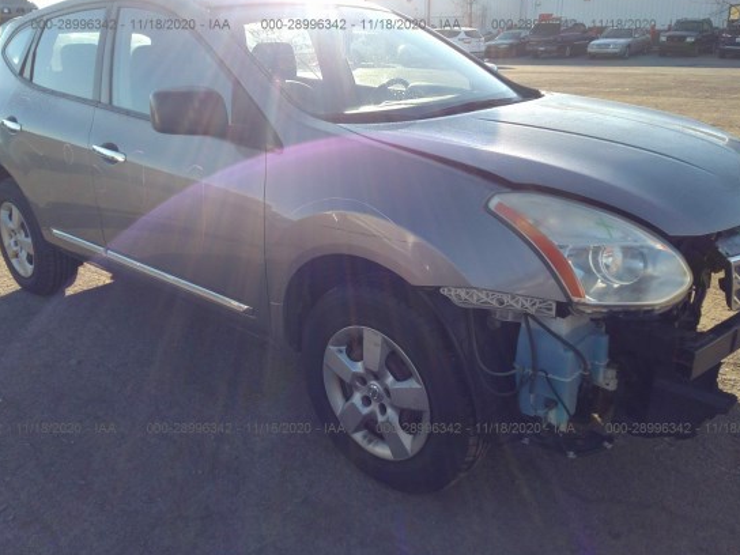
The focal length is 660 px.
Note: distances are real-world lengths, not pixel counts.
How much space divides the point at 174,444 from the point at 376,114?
166cm

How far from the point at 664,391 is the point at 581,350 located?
0.92ft

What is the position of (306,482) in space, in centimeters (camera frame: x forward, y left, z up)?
(266, 25, -81)

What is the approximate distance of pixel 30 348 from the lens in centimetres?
378

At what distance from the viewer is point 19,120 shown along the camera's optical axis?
3930 millimetres

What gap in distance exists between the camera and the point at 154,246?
10.5 ft

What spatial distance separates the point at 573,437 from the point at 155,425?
186 centimetres

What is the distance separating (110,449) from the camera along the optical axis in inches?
113

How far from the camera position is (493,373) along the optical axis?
217 centimetres

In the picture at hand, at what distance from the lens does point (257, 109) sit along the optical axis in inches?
103

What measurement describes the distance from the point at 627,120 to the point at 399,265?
4.56 feet

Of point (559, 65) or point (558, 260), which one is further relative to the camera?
point (559, 65)

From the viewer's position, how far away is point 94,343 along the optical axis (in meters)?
3.82

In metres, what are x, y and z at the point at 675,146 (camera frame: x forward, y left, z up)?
(2.52, -1.16, 0.50)

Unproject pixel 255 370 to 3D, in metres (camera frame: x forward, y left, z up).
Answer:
(3.50, 0.60, -0.49)

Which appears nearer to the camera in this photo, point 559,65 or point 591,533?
point 591,533

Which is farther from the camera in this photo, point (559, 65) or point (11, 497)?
point (559, 65)

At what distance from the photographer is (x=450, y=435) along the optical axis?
7.43 feet

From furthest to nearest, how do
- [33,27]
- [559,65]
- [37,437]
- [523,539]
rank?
1. [559,65]
2. [33,27]
3. [37,437]
4. [523,539]

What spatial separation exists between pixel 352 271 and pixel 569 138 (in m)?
0.95

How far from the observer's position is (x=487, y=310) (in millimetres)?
2163

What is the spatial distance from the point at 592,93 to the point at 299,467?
599 inches

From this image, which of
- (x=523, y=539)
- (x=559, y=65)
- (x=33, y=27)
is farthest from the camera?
(x=559, y=65)
